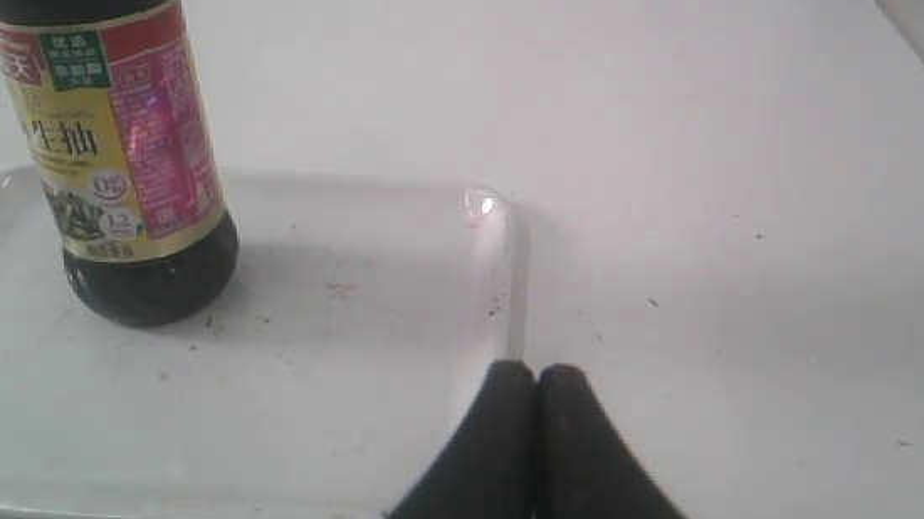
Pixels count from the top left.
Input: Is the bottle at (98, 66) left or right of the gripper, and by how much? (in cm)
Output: left 14.5 cm
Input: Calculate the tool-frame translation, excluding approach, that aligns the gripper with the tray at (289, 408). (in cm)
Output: left 9.1 cm and down 11.3 cm
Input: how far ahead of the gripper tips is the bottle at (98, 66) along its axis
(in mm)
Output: about 182 mm
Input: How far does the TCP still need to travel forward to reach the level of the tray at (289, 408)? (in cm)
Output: about 17.0 cm
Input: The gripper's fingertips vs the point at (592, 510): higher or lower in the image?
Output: higher
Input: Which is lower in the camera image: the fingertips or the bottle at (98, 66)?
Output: the fingertips
